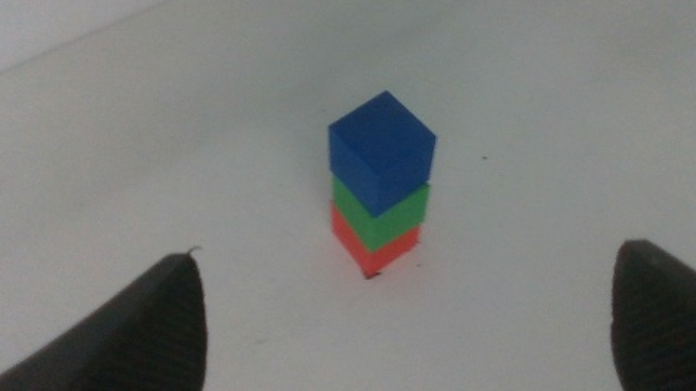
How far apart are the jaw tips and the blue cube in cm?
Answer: 30.7 cm
